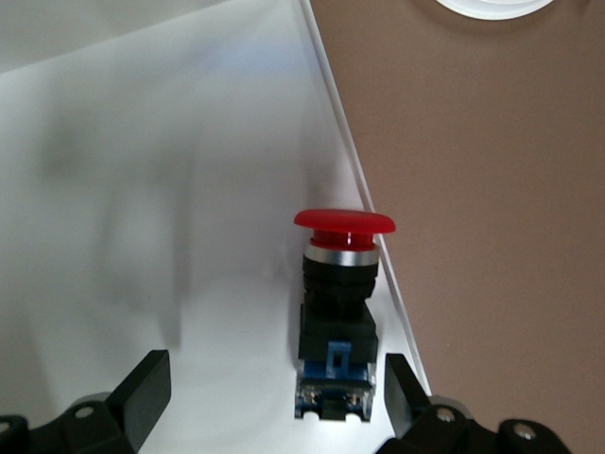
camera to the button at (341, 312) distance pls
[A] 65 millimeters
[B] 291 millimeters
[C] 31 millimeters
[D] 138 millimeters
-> D
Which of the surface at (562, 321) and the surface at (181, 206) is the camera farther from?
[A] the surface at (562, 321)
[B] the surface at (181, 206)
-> A
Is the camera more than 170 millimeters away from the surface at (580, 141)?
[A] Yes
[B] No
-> A
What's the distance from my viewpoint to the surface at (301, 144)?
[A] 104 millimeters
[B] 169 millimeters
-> B
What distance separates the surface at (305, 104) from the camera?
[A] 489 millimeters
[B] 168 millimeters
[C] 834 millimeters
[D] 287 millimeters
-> B
